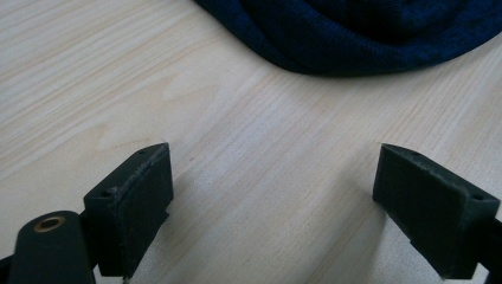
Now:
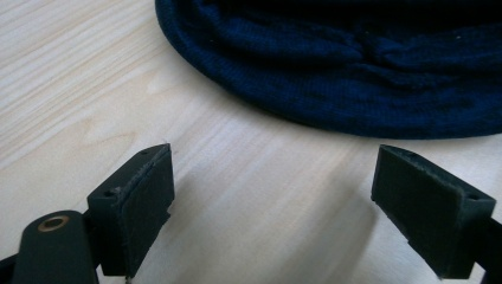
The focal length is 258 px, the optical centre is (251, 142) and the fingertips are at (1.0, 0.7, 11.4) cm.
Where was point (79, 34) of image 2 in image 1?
[96, 42]
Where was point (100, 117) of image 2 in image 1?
[114, 123]
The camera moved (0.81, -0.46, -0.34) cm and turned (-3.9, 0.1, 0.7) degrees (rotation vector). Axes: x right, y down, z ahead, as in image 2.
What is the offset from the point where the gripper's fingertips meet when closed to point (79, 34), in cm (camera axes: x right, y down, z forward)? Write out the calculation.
Same point in image 1: (96, 42)
Lens distortion: small
With the camera's turn undone = (96, 42) rotated by (3.9, -0.1, -0.7) degrees = (89, 23)
Parallax in y = 23 - 34 = -11 px
Pixels from centre = 23 - 142 = -119 px
Depth = (focal length * move down - pixels from centre * move ahead) / parallax = (258 * (-0.46) - (-119) * (-0.34)) / (-11) = (-118.68 - 40.46) / (-11) = -159.14 / (-11) = 14.5 cm
Right of the camera = (x - centre x) * depth / focal length = (79 - 251) * 14.5 / 258 = -9.7 cm
Down from the camera = (y - centre y) * depth / focal length = (34 - 142) * 14.5 / 258 = -6.1 cm
From the fingertips = (right, down, depth) - fingertips = (-9.7, -6.1, 14.5) - (1.0, 0.7, 11.4) = (-10.7, -6.8, 3.1) cm
Between the fingers? no
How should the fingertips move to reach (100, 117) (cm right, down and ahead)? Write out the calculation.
Same point in image 1: (114, 123)
Lens distortion: small
With the camera's turn undone = (114, 123) rotated by (3.9, -0.1, -0.7) degrees = (112, 107)
Parallax in x = 112 - 100 = 12 px
Pixels from centre = 112 - 251 = -139 px
Depth = (focal length * move right - pixels from centre * move ahead) / parallax = (258 * 0.81 - (-139) * (-0.34)) / 12 = (208.98 - 47.26) / 12 = 161.72 / 12 = 13.5 cm
Right of the camera = (x - centre x) * depth / focal length = (100 - 251) * 13.5 / 258 = -7.9 cm
Down from the camera = (y - centre y) * depth / focal length = (117 - 142) * 13.5 / 258 = -1.3 cm
From the fingertips = (right, down, depth) - fingertips = (-7.9, -1.3, 13.5) - (1.0, 0.7, 11.4) = (-8.9, -2.0, 2.1) cm
Between the fingers? no
